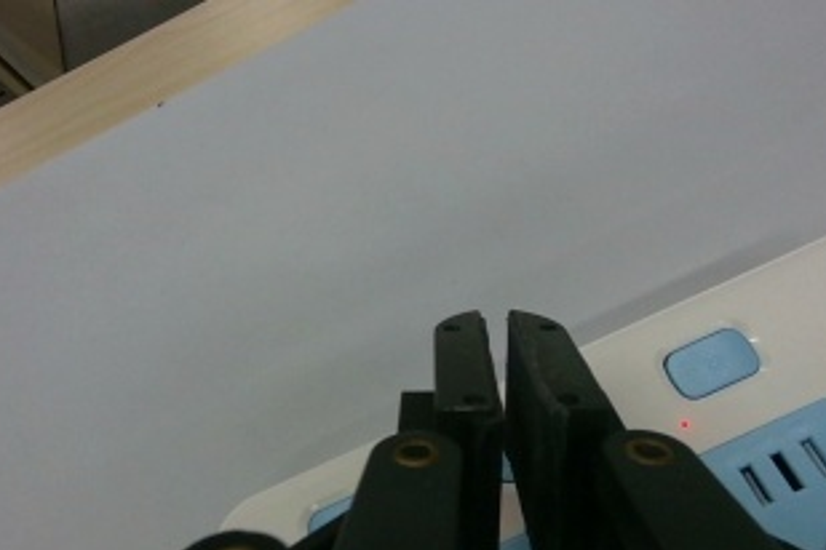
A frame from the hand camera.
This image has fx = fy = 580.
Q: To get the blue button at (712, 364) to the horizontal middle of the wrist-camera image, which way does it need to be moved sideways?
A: Left
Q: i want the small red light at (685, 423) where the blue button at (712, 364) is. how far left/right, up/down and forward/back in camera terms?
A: 0.007 meters to the right, 0.012 meters up, 0.004 meters forward
